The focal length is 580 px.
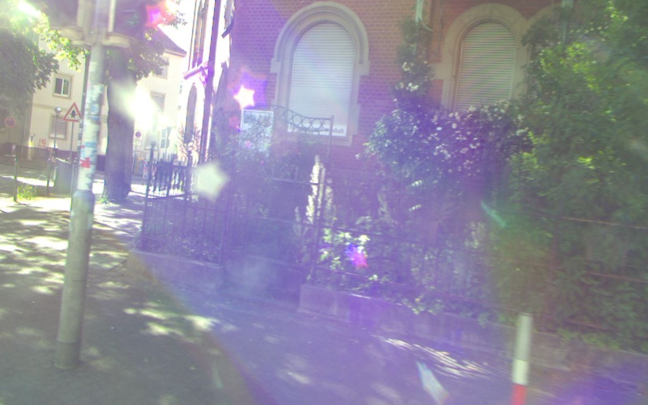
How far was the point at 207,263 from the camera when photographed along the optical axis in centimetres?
656

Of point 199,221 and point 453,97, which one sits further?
point 453,97

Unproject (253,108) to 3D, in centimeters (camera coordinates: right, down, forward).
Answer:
(-131, -165, 1049)

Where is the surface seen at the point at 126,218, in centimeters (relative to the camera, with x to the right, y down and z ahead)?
(-429, 34, 1227)

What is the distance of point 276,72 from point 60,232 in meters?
5.46

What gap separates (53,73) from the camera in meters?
41.2

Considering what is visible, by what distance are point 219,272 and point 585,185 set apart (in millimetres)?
3610

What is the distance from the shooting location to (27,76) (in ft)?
115

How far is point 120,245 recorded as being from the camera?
869 centimetres

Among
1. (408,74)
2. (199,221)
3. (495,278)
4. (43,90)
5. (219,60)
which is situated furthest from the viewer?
(43,90)

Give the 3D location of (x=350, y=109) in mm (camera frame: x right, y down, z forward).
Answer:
(520, -1821, 11849)

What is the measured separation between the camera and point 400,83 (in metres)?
9.45

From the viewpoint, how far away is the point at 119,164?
50.9ft

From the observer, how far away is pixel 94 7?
403 centimetres

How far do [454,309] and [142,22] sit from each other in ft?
11.8

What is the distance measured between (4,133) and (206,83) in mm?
26472

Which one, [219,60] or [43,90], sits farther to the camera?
[43,90]

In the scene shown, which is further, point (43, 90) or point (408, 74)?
point (43, 90)

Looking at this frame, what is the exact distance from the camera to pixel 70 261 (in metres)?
7.22

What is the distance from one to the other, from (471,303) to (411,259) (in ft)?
3.37

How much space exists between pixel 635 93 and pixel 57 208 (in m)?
11.9

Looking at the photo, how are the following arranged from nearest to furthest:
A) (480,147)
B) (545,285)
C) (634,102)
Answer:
(634,102) < (545,285) < (480,147)

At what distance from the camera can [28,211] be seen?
12163mm
